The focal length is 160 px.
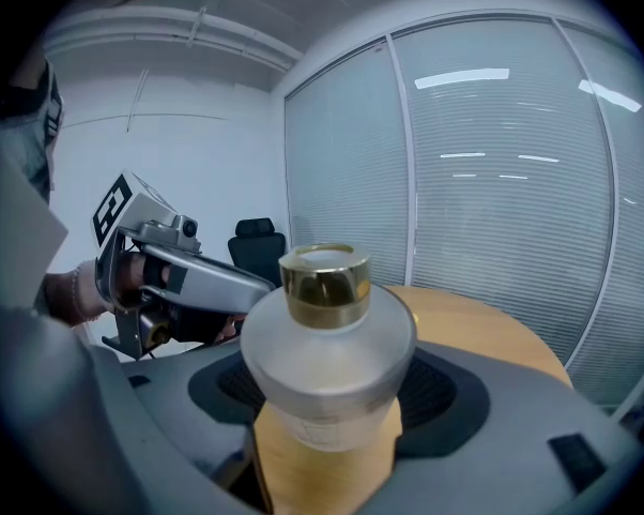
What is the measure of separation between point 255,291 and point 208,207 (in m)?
1.497

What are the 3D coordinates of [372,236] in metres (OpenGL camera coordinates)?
(0.319, 0.135, -0.976)

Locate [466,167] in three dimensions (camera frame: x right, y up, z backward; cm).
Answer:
(67.6, 42.5, -53.1)

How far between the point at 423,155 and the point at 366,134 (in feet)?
1.265

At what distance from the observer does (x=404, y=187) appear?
0.775 m

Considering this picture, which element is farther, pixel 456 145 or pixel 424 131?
pixel 424 131

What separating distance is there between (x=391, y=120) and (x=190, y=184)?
152.9 centimetres

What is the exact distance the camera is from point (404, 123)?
25.91 inches

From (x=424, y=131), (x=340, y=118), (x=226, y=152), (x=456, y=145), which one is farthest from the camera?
(x=226, y=152)

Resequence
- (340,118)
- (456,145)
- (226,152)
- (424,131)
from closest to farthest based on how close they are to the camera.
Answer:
1. (456,145)
2. (424,131)
3. (340,118)
4. (226,152)

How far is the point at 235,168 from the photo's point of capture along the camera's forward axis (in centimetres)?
127.6

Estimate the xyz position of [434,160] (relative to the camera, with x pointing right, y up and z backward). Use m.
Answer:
(0.562, 0.492, -0.627)

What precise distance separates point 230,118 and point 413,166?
162.9cm

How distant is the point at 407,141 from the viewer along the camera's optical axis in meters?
0.684

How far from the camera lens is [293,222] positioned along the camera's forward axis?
4.854 ft

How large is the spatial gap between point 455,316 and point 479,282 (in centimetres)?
29.0

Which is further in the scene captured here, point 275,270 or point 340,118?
point 275,270

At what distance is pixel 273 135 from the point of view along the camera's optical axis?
54.36 inches

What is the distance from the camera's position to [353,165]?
948 mm

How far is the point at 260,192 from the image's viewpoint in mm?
1469

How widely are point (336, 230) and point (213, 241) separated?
3.484 feet

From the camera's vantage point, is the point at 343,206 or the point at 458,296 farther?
the point at 343,206

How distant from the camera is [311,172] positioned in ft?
3.938
